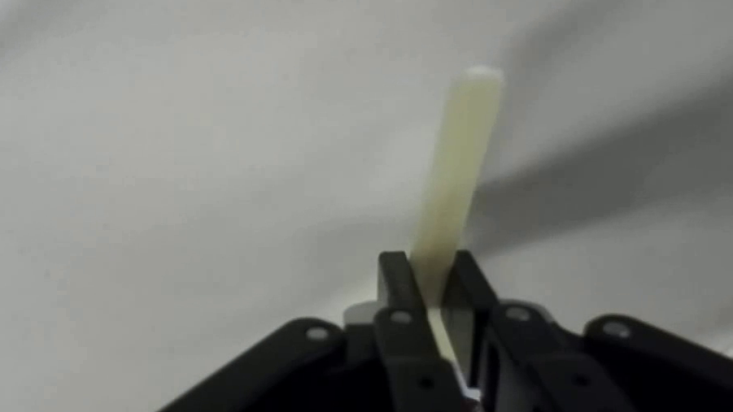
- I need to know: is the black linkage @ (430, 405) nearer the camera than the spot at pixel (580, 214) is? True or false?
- True
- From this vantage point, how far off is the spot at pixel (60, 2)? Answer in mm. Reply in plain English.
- The spot at pixel (60, 2) appears at a camera distance of 139 millimetres.
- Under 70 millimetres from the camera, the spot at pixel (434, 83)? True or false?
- False
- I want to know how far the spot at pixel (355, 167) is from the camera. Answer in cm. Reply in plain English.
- The range from the camera to the spot at pixel (355, 167) is 18.4 centimetres.
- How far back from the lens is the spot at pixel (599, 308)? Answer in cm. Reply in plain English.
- The spot at pixel (599, 308) has a depth from the camera of 24.5 centimetres.
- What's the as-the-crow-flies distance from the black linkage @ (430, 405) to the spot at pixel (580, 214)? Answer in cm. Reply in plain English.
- The spot at pixel (580, 214) lies at a distance from the black linkage @ (430, 405) of about 13.2 centimetres.
